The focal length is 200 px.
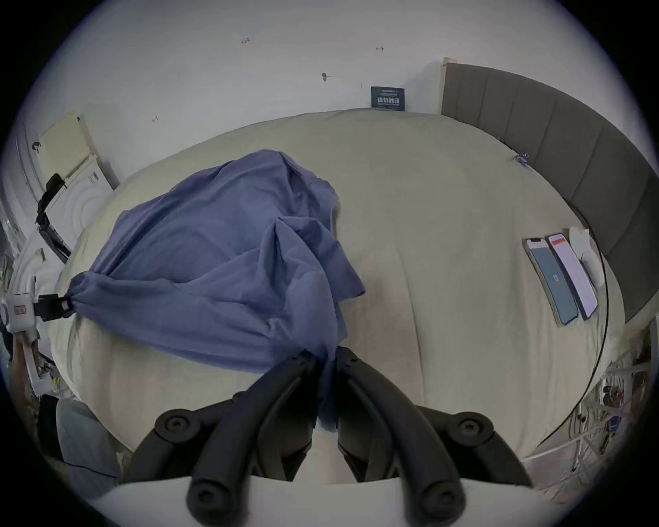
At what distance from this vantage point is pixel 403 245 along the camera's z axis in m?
0.210

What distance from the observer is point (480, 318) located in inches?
5.96

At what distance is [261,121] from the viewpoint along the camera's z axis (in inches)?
30.50

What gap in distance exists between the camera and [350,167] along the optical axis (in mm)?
319

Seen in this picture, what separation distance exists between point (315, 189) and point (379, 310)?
0.171 meters

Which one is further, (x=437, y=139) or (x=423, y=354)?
(x=437, y=139)

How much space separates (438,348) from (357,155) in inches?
14.10

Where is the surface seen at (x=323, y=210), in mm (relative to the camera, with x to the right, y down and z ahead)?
(-8, -67, 237)

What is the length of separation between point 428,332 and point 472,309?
2.19 inches

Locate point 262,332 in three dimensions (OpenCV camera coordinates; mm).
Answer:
(-59, 60, 159)

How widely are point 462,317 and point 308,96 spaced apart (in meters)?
1.040

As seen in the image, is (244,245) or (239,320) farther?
(244,245)

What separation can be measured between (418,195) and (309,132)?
400mm

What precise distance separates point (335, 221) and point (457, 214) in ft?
0.566

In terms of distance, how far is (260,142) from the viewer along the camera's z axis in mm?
480

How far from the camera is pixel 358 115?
60.1 cm

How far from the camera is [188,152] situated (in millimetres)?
674

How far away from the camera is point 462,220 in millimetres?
223

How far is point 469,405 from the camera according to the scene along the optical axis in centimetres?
10.9

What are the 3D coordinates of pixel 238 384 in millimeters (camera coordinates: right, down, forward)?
(-84, 110, 144)

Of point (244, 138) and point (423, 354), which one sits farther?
point (244, 138)

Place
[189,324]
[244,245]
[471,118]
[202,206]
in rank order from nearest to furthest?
[189,324]
[244,245]
[202,206]
[471,118]

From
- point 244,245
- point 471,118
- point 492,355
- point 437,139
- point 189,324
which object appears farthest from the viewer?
point 471,118
